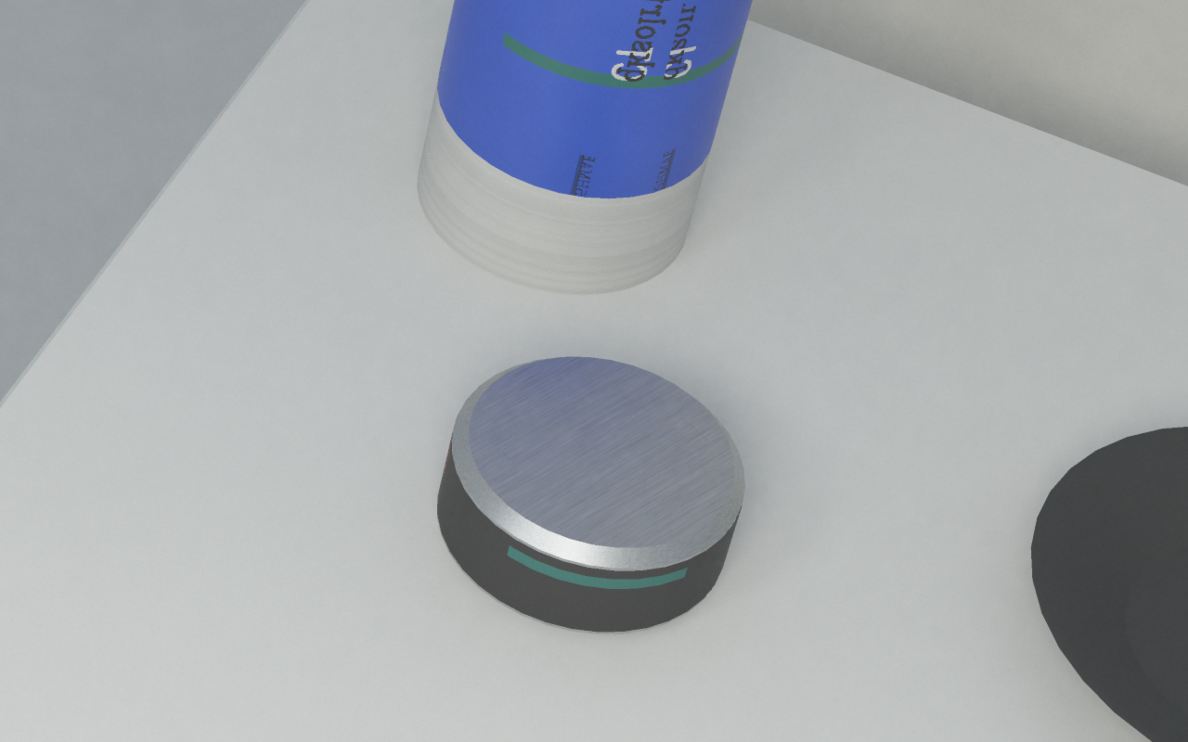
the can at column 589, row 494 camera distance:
41.4 inches
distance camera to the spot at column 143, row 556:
41.3 inches
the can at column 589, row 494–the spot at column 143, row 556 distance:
5.0 inches
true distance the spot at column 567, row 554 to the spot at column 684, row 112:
6.3 inches
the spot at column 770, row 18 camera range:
55.0 inches
